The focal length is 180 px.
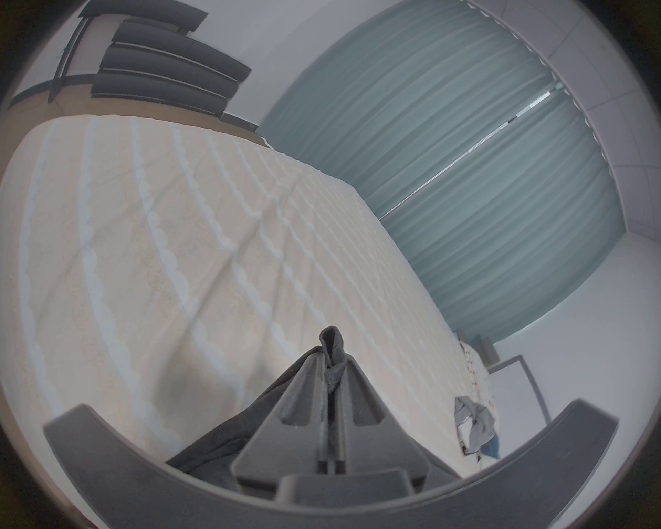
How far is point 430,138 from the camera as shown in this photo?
1157 millimetres

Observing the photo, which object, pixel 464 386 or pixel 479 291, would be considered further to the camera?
pixel 479 291

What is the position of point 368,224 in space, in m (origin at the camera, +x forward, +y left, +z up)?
(0.856, -0.192, 0.197)

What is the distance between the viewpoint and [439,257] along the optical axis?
1366mm

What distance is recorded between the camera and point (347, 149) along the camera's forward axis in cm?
146.8

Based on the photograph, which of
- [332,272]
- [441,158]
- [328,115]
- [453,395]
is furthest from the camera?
[328,115]

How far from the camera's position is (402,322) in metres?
0.494

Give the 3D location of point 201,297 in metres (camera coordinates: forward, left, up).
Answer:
(0.150, 0.125, -0.031)

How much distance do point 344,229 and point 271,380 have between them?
1.548ft

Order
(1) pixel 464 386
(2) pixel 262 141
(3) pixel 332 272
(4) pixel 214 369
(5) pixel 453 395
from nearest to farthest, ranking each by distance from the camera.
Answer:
(4) pixel 214 369 → (3) pixel 332 272 → (5) pixel 453 395 → (1) pixel 464 386 → (2) pixel 262 141

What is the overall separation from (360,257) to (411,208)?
1.119 metres

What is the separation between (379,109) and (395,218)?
1.023 meters

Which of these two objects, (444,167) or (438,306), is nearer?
(444,167)

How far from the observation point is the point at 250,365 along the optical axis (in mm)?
153

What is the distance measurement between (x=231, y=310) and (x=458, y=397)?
2.700 feet

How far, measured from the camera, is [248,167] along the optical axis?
1.127ft

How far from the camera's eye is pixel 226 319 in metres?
0.160

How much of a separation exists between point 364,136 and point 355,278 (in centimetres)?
153.6

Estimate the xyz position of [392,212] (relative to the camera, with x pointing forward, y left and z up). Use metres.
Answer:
(1.435, -0.533, 0.442)

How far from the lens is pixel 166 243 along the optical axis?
0.148 m

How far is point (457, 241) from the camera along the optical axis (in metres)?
1.281

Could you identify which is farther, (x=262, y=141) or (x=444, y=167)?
(x=262, y=141)

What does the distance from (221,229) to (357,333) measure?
27.6 cm
